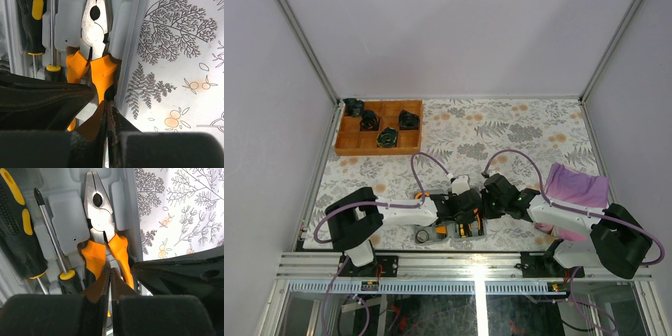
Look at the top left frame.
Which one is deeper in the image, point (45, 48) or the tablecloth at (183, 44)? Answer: Point (45, 48).
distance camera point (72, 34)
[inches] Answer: 5.6in.
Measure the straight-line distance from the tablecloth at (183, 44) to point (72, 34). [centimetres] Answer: 9.3cm.
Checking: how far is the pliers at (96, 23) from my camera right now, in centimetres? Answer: 12.9cm.
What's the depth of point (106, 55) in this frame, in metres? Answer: 0.139m.
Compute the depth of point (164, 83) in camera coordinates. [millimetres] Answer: 149mm.
